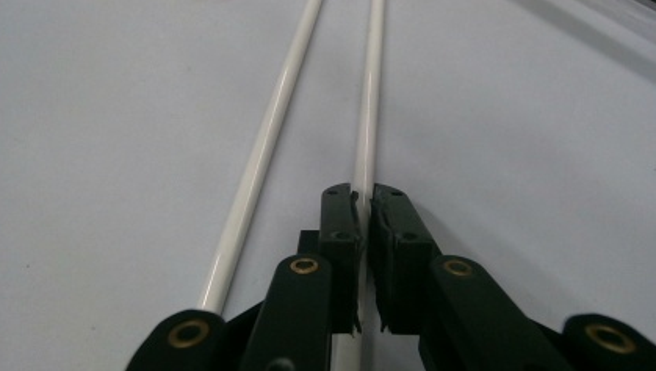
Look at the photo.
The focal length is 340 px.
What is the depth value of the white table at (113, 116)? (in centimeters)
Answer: 12.5 cm.
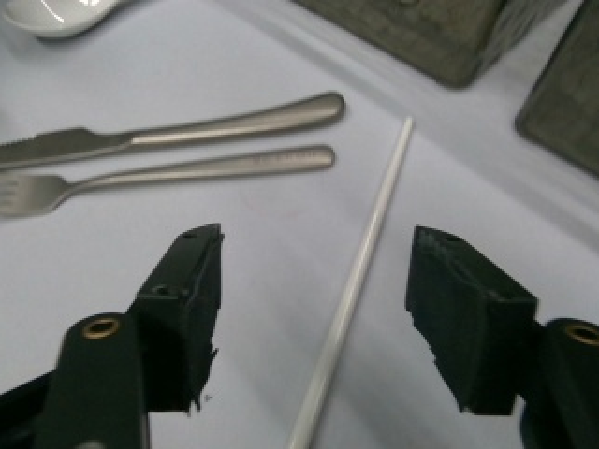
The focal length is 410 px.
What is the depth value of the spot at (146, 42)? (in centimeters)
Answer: 24.6 cm.
